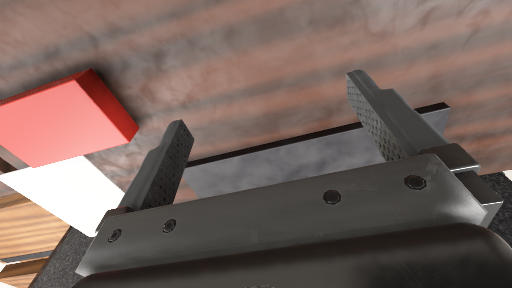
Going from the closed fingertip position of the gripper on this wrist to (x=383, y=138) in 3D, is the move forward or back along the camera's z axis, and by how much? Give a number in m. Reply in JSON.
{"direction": "back", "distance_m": 0.055}

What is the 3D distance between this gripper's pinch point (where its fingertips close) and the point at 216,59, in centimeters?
18.8

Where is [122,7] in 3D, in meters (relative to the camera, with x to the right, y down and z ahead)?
(-0.159, -0.163, 0.267)

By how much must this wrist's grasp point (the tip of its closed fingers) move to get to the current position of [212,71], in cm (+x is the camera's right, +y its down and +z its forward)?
(-6.6, -7.9, 16.4)

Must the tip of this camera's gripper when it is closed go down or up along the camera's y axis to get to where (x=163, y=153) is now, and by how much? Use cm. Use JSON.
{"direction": "down", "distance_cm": 2.9}

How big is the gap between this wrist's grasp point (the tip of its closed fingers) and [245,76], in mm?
185

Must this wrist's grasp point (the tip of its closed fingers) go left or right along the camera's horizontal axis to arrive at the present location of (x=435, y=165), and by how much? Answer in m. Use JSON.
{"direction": "right", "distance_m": 0.043}

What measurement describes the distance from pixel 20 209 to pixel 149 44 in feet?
6.697

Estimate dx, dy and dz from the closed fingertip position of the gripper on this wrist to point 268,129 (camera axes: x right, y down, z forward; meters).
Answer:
(0.017, -0.001, 0.229)

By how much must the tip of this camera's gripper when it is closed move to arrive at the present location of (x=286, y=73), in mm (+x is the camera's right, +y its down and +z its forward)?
(39, -77, 166)

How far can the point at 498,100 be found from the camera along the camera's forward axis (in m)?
0.344

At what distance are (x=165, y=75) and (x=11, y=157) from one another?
375 mm

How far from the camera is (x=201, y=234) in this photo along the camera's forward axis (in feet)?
0.213

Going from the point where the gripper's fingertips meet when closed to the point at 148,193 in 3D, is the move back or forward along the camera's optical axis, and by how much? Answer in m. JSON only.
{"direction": "back", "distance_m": 0.044}

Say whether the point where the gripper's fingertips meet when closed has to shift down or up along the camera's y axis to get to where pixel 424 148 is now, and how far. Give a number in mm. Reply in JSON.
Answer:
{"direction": "down", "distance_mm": 25}

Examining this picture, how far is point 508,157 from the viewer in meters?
0.421

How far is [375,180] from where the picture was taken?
0.061 meters

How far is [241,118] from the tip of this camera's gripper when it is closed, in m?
0.218

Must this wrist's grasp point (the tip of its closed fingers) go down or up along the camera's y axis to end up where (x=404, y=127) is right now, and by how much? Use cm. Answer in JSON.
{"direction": "down", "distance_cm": 1.7}

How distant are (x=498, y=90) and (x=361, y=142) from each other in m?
0.204
